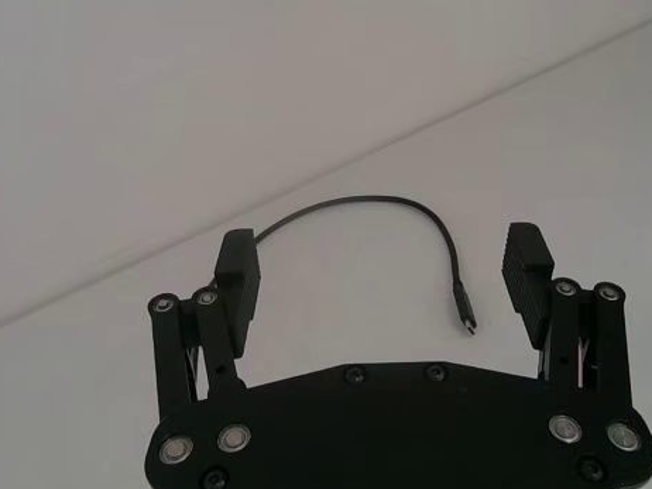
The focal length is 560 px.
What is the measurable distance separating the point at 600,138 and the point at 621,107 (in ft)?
0.268

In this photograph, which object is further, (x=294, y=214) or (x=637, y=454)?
(x=294, y=214)

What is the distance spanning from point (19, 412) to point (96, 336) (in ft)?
0.232

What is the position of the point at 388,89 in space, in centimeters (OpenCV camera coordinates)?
(6.4, -15.8, 55.4)

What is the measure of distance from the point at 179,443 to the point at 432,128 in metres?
0.511

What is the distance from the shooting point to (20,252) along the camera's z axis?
0.430m

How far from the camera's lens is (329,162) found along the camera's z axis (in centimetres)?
55.0

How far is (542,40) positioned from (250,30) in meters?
0.388

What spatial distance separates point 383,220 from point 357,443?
14.10 inches

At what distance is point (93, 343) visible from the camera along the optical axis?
413mm

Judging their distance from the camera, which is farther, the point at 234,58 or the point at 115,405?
the point at 234,58

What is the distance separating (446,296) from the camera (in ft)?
1.158

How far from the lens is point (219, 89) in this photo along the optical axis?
0.458m

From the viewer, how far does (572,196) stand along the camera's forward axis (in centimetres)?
42.4

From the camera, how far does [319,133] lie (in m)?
0.528

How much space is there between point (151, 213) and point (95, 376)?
0.145 m

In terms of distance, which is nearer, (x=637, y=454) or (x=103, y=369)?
(x=637, y=454)

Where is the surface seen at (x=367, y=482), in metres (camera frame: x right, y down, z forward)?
(0.007, 0.040, 0.094)

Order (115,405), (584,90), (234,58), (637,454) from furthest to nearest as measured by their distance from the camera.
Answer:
(584,90), (234,58), (115,405), (637,454)

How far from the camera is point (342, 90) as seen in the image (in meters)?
0.524

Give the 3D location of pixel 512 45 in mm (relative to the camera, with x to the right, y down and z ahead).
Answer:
(220, -234, 626)

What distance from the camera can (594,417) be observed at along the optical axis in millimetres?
102

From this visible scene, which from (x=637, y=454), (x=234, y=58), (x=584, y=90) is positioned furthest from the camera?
(x=584, y=90)
